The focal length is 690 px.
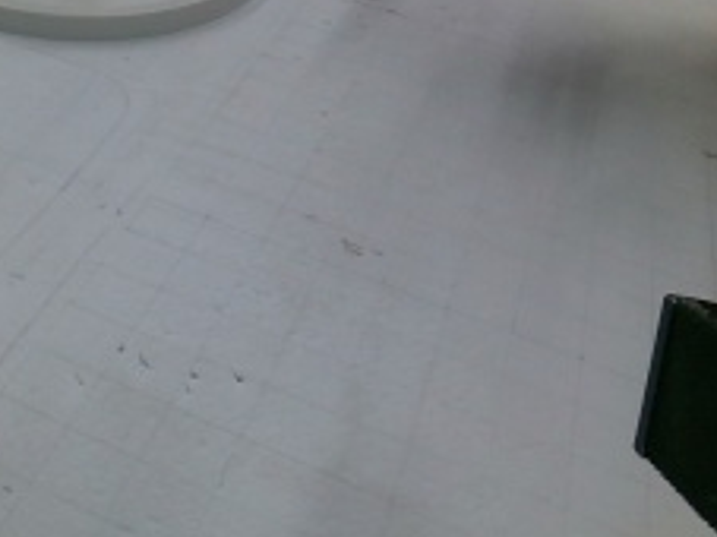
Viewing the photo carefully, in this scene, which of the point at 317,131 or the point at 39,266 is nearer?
the point at 39,266

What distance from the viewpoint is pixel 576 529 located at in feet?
0.693

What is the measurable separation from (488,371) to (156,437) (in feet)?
0.373

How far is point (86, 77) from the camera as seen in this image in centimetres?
30.1

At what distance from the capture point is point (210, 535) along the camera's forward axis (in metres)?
0.181

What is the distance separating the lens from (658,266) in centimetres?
30.1

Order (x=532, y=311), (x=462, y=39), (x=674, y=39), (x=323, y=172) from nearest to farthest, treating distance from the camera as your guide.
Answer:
(x=532, y=311) < (x=323, y=172) < (x=462, y=39) < (x=674, y=39)

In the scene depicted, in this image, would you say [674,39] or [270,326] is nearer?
[270,326]

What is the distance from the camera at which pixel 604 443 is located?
0.235 meters

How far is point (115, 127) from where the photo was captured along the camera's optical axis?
11.12 inches

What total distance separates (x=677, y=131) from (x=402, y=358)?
8.77 inches

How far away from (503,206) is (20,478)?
21.6cm

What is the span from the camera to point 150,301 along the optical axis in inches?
8.93

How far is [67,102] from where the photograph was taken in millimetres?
286

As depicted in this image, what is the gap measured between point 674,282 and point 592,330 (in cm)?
5.1

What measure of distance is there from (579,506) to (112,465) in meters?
0.139

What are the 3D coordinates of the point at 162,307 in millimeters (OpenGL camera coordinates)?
(-67, -13, -227)

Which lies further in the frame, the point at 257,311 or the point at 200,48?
the point at 200,48

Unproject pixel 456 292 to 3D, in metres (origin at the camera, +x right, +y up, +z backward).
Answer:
(0.035, -0.009, -0.264)

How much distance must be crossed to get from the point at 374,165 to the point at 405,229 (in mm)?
38

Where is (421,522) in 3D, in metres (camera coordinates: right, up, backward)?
(0.017, -0.073, -0.200)

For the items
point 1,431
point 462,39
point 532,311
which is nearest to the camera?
point 1,431

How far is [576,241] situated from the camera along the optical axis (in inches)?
11.81
